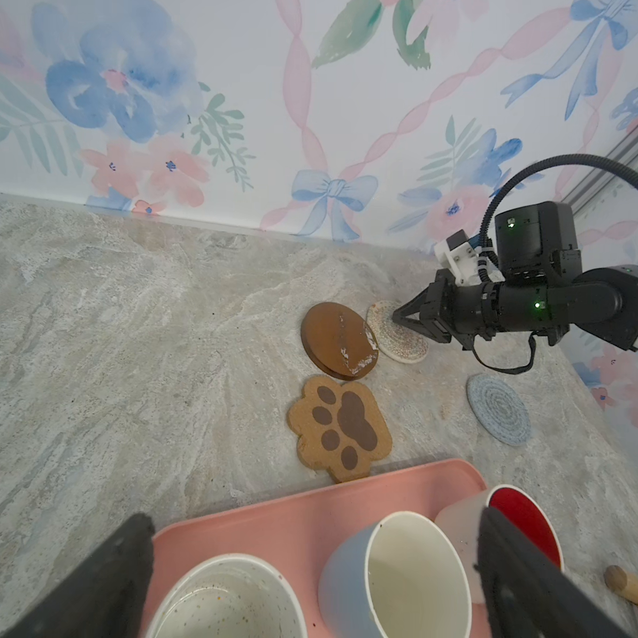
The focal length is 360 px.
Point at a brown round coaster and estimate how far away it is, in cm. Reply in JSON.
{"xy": [340, 345], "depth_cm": 45.2}
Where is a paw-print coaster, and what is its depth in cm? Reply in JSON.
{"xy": [336, 420], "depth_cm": 39.3}
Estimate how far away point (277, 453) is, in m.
0.35
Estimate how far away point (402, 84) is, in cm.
45.9
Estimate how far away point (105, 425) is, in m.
0.31
